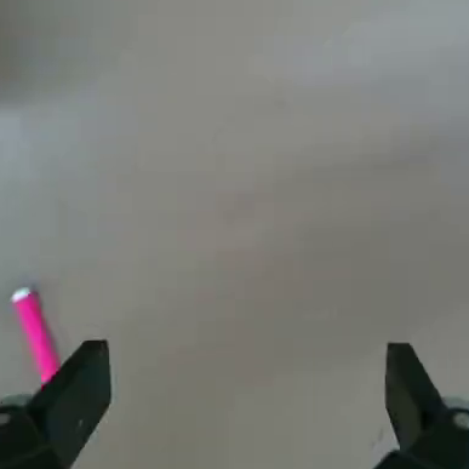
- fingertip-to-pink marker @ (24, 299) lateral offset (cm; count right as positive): -22.8
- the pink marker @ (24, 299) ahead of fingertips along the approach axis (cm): 26.3
